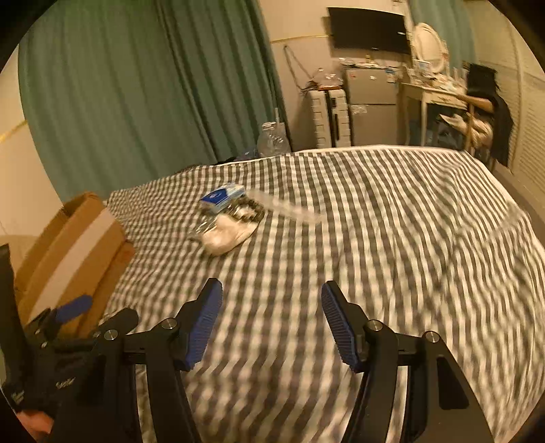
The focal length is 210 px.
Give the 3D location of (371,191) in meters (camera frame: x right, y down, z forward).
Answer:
(0.158, -0.060, 0.305)

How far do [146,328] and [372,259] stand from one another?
30.5cm

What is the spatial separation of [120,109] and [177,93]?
0.824m

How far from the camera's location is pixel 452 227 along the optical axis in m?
0.210

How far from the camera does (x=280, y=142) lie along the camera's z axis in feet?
4.698

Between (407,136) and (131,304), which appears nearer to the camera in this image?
(131,304)

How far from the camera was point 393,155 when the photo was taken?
0.353 meters

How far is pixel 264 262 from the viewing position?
0.861ft

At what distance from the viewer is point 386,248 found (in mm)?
232

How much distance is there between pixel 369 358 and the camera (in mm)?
62

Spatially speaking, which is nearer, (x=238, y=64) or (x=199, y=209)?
(x=199, y=209)

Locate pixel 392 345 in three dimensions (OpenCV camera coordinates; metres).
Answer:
(0.047, 0.045, 0.062)

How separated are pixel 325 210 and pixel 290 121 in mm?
1768

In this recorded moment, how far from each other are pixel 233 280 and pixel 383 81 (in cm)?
168.1

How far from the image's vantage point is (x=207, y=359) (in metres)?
0.182

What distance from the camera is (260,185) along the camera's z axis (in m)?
0.392

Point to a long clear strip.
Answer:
(289, 206)

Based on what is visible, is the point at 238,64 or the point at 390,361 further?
the point at 238,64
